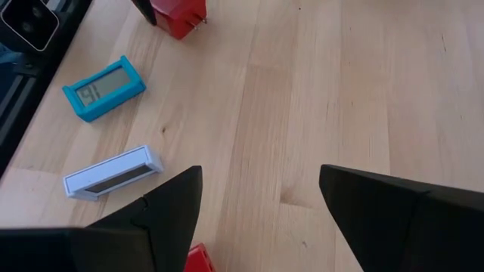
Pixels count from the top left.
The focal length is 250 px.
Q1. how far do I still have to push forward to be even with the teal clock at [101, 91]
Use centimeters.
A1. 12.7 centimeters.

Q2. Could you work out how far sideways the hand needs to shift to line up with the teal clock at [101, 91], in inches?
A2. Left by 5.4 inches.

